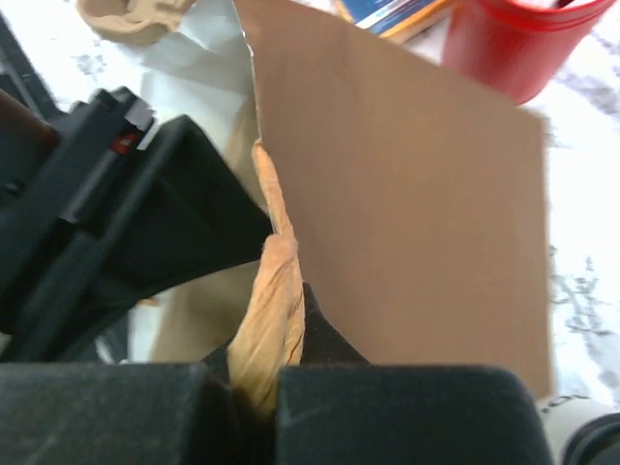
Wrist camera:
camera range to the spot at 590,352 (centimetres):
36.4
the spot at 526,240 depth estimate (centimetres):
27.5
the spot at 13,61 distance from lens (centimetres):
52.3
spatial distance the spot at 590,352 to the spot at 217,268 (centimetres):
36.1
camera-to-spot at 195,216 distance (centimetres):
15.8
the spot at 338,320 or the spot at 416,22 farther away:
spot at 416,22
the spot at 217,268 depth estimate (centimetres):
17.0
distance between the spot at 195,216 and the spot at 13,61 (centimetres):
53.7
